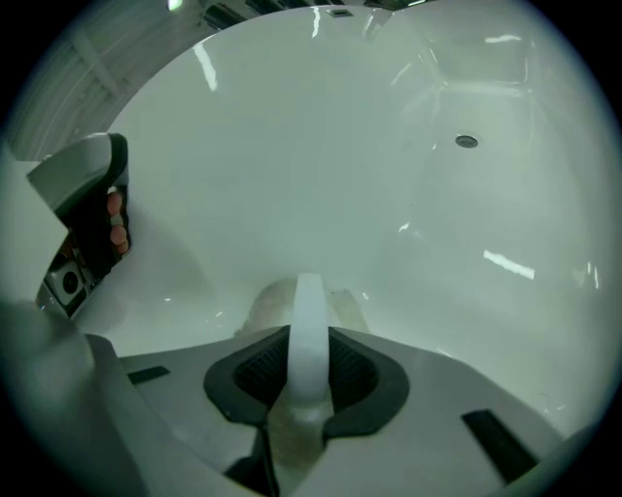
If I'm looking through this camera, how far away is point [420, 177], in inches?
10.2
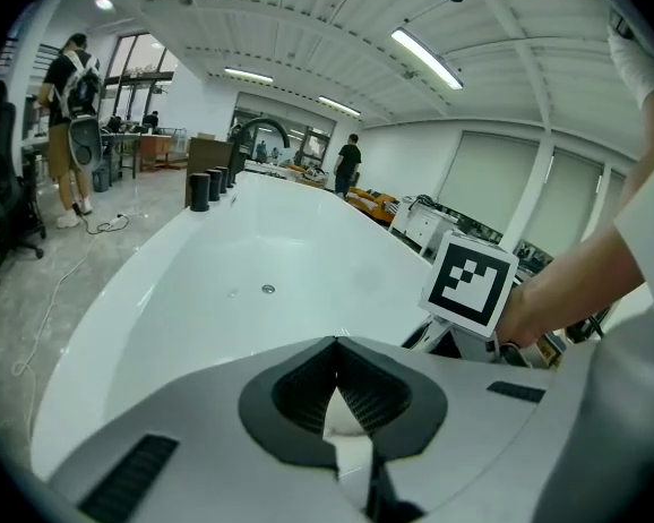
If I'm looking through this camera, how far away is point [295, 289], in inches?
35.8
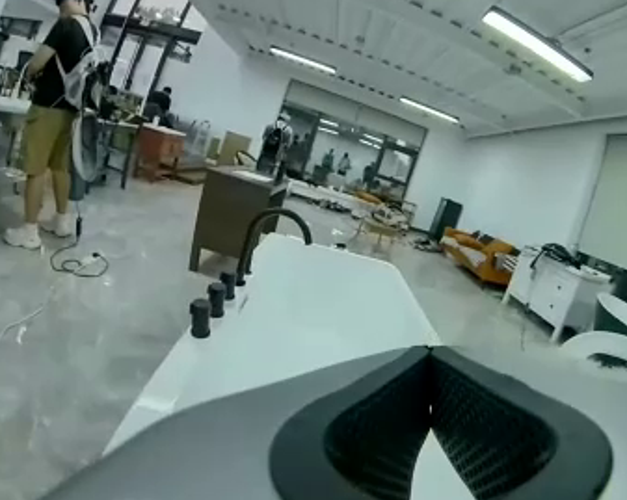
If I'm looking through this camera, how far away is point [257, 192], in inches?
75.6
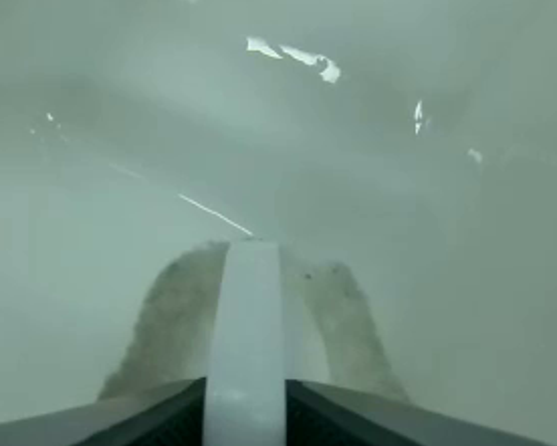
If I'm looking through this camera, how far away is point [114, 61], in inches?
13.2
